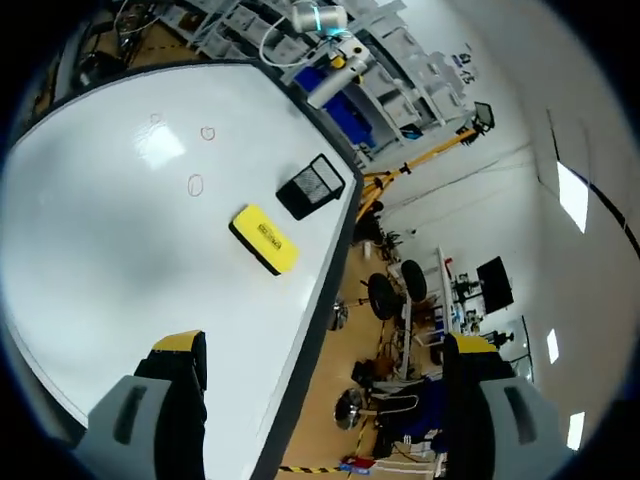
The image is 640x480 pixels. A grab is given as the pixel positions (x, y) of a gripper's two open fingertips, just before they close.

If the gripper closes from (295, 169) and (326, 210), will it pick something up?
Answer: Yes

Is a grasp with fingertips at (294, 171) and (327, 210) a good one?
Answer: Yes

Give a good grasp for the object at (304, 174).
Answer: [[298, 168], [331, 203]]

